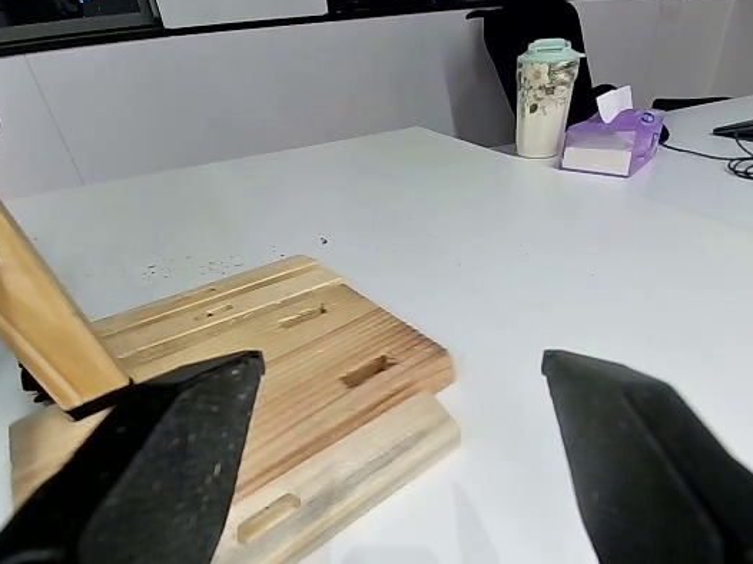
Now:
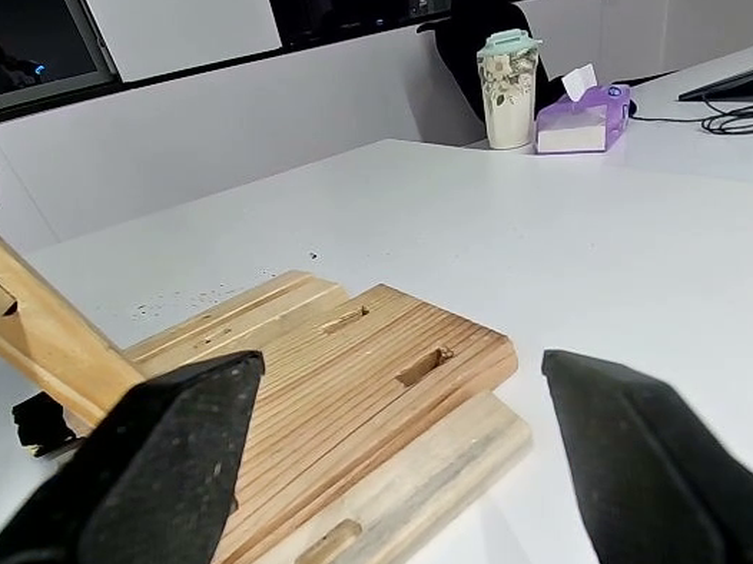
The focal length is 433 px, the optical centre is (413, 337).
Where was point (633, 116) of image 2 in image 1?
[663, 144]
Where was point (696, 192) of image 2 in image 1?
[705, 236]
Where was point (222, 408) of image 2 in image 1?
on the gripper
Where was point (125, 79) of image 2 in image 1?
[166, 25]
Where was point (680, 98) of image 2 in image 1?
[715, 131]
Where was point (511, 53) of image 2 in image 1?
[551, 64]
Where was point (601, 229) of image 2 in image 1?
[605, 260]
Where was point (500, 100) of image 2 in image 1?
[533, 109]
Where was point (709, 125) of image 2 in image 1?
[735, 166]
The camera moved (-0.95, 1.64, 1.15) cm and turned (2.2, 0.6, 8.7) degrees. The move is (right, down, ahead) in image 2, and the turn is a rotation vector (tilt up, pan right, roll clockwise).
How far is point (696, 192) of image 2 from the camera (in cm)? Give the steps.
Match in image 1: (705, 236)
Lens distortion: small
Without the rotation = (705, 236) rotated by (-2.2, -0.6, -8.7) degrees = (679, 212)
Parallax in y = 212 − 192 = 20 px
Pixels from centre = 212 − 337 = -125 px
Depth = (focal length × move down − pixels from centre × move ahead) ÷ parallax = (433 × 1.64 − (-125) × 1.15) ÷ 20 = (710.12 − (-143.75)) ÷ 20 = 853.87 ÷ 20 = 42.7 cm
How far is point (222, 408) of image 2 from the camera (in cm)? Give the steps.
Match in image 1: it moves with the camera, so can't triangulate
Estimated depth ≈ 8.2 cm
